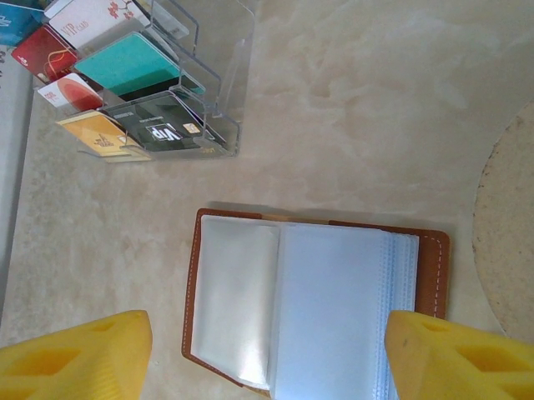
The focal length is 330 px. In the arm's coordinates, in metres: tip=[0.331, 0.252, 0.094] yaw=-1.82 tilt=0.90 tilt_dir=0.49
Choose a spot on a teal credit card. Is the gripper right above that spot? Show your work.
Teal credit card: at (130, 66)
Going straight down, the gripper lands at: (370, 302)
Gap right in the picture ~ -0.128 m
Gap up in the picture ~ 0.142 m
Picture right, in the arm's axes = (cos(yaw), sin(yaw)) = (cos(-1.82), sin(-1.82)) = (-0.247, -0.969)
Picture up, in the arm's axes = (-sin(yaw), cos(yaw)) = (0.969, -0.247)
Move = gap right * picture right + gap up * picture up = -0.128 * (-0.247, -0.969) + 0.142 * (0.969, -0.247) = (0.169, 0.089) m
Goal = tip + move = (0.331, 0.252) + (0.169, 0.089) = (0.500, 0.341) m
Distance to move = sqrt(0.169**2 + 0.089**2) = 0.191 m
Lined up (within 0.02 m)? 0.191 >= 0.02, so no
